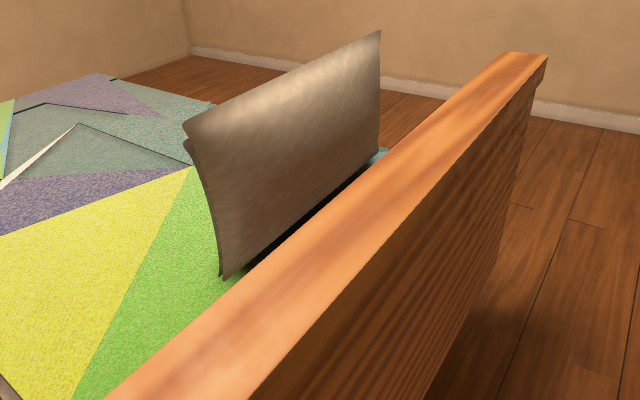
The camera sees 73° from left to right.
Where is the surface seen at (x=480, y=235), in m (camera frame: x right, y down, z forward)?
(0.376, 0.083, 1.006)

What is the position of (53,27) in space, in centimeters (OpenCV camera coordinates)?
(-207.5, -134.3, 334.7)

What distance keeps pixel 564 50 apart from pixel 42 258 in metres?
2.762

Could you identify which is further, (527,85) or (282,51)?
(282,51)

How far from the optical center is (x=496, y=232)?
3.907 ft

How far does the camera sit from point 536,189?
2.082m

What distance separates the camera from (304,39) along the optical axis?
3567 millimetres

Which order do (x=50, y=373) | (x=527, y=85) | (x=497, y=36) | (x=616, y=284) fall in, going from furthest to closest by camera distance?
1. (x=497, y=36)
2. (x=616, y=284)
3. (x=527, y=85)
4. (x=50, y=373)

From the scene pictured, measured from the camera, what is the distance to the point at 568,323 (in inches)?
56.38

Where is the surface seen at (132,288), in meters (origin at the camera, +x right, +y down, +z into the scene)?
(-0.381, 0.180, 0.874)

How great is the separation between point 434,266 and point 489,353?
79.6 centimetres

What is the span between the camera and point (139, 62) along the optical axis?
13.148ft

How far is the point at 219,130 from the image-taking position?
0.694 metres

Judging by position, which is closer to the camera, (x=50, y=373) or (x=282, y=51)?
(x=50, y=373)

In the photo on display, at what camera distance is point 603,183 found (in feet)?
6.856

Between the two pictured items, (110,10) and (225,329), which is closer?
(225,329)

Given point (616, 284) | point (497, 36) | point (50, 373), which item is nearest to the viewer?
point (50, 373)

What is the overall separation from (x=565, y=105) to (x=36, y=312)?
112.57 inches

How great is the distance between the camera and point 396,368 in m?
0.730

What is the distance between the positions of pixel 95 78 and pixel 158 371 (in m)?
2.066

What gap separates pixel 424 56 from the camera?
9.949ft

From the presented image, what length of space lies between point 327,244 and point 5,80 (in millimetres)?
3699

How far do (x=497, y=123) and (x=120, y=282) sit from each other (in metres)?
0.802
